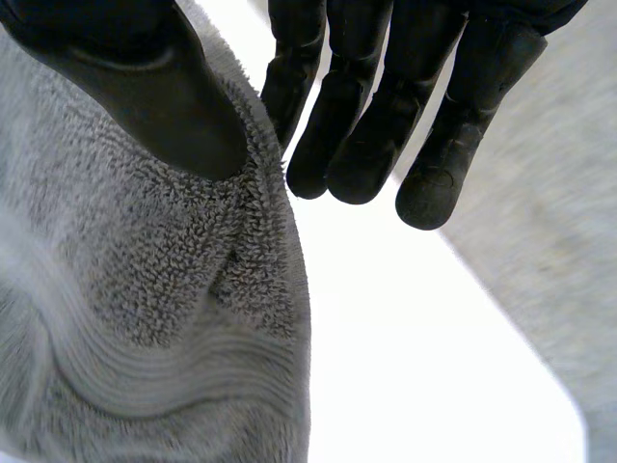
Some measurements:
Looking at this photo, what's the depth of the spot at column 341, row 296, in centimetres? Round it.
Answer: Approx. 48 cm.
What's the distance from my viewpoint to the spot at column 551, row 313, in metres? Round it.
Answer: Approx. 0.64 m.
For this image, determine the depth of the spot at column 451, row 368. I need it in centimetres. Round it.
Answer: Approx. 53 cm.
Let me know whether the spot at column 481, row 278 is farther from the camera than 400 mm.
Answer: Yes.
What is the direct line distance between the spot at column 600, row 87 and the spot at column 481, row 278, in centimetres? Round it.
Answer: Approx. 35 cm.
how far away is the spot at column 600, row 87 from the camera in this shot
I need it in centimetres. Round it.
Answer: Approx. 55 cm.
